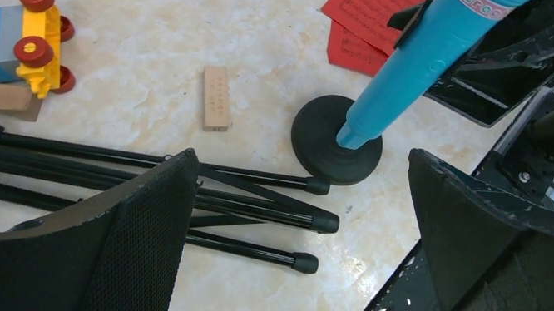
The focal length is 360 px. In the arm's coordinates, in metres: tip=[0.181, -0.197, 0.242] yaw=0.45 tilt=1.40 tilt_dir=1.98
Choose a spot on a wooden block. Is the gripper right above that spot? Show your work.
Wooden block: at (215, 73)
Going straight down, the gripper lands at: (241, 245)
Offset right in the picture ≈ -0.046 m
Offset up in the picture ≈ 0.181 m
Picture right, in the arm's axes = (cos(yaw), sin(yaw)) = (cos(0.45), sin(0.45)) = (0.900, 0.435)
Picture up, in the arm's axes = (-sin(yaw), cos(yaw)) = (-0.435, 0.900)
Move = offset right × picture right + offset up × picture up = -0.046 × (0.900, 0.435) + 0.181 × (-0.435, 0.900) = (-0.120, 0.143) m
Target = tip + move = (0.181, -0.197) + (-0.120, 0.143) = (0.061, -0.054) m
Length of the move = √((-0.120)² + 0.143²) = 0.187 m
Lined up (within 0.02 m)? 0.187 ≥ 0.02, so no
